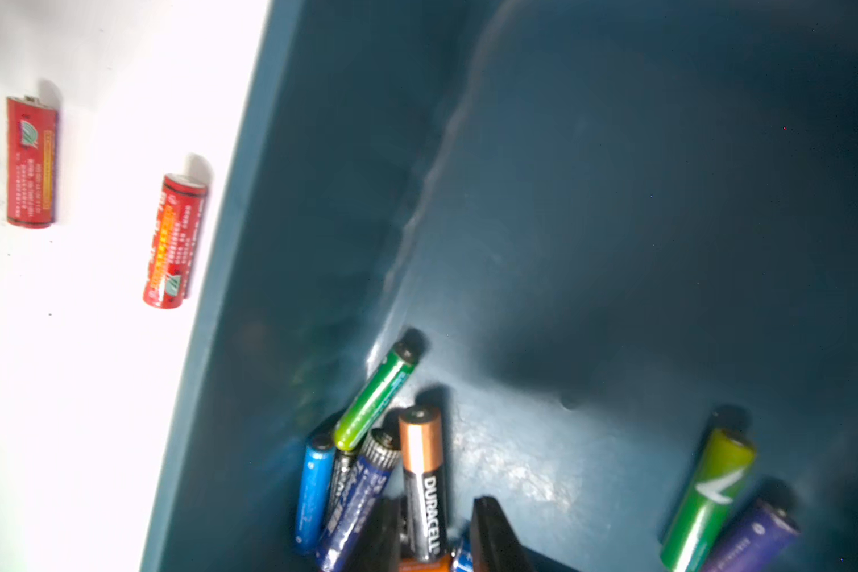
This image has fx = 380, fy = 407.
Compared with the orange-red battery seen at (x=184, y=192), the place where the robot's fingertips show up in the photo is lower.
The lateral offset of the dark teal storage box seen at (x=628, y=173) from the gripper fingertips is 5 centimeters to the right.
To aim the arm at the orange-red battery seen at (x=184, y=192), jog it 9 centimeters to the left and 6 centimeters up.
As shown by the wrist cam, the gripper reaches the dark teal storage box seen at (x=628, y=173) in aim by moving up.
